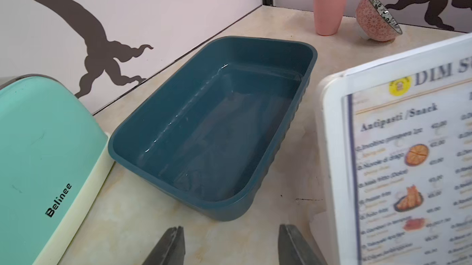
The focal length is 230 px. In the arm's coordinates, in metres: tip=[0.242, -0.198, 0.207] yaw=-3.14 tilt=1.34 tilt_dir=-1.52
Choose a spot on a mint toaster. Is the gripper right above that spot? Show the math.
Mint toaster: pixel (5, 160)
Going straight down, the gripper lands: below the image
Gap right in the image ≈ -0.262 m
Gap up in the image ≈ 0.119 m
Image right, in the arm's axes = (cos(yaw), sin(yaw)) = (cos(-3.14), sin(-3.14)) = (-1.000, -0.002)
Image up, in the arm's axes = (-sin(yaw), cos(yaw)) = (0.002, -1.000)
Move = gap right · image right + gap up · image up = -0.262 · (-1.000, -0.002) + 0.119 · (0.002, -1.000) = (0.262, -0.118) m
Goal = tip + move = (0.242, -0.198) + (0.262, -0.118) = (0.504, -0.316) m
Distance to move = √(0.262² + (-0.118)²) = 0.287 m
Lined up (within 0.02 m)? 0.287 ≥ 0.02, so no
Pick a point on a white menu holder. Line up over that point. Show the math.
White menu holder: pixel (434, 140)
Going straight down, the gripper lands: below the image
Gap right in the image ≈ 0.123 m
Gap up in the image ≈ 0.054 m
Image right, in the arm's axes = (cos(yaw), sin(yaw)) = (cos(-3.14), sin(-3.14)) = (-1.000, -0.002)
Image up, in the arm's axes = (-sin(yaw), cos(yaw)) = (0.002, -1.000)
Move = gap right · image right + gap up · image up = 0.123 · (-1.000, -0.002) + 0.054 · (0.002, -1.000) = (-0.123, -0.054) m
Goal = tip + move = (0.242, -0.198) + (-0.123, -0.054) = (0.119, -0.252) m
Distance to move = √((-0.123)² + (-0.054)²) = 0.134 m
Already lined up (within 0.02 m)? 0.134 ≥ 0.02, so no
